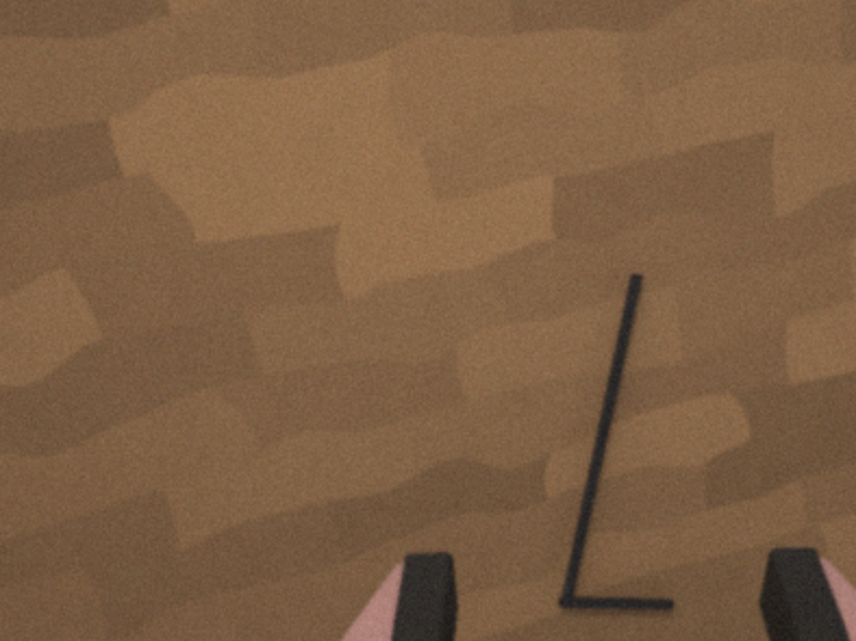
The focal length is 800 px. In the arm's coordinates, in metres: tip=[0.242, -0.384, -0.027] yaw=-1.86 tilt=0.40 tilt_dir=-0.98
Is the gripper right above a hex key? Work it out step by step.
Hex key: pixel (594, 474)
Where the gripper would land: (516, 432)
Gap right in the picture ≈ 0.018 m
Gap up in the picture ≈ -0.011 m
Picture right, in the arm's axes = (cos(yaw), sin(yaw)) = (cos(-1.86), sin(-1.86)) = (-0.285, -0.958)
Picture up, in the arm's axes = (-sin(yaw), cos(yaw)) = (0.958, -0.285)
Move = gap right * picture right + gap up * picture up = 0.018 * (-0.285, -0.958) + (-0.011) * (0.958, -0.285) = (-0.016, -0.014) m
New position = tip + move = (0.242, -0.384) + (-0.016, -0.014) = (0.226, -0.398) m
Length of the move = sqrt((-0.016)^2 + (-0.014)^2) = 0.021 m
Lined up (within 0.02 m)? 0.021 >= 0.02, so no
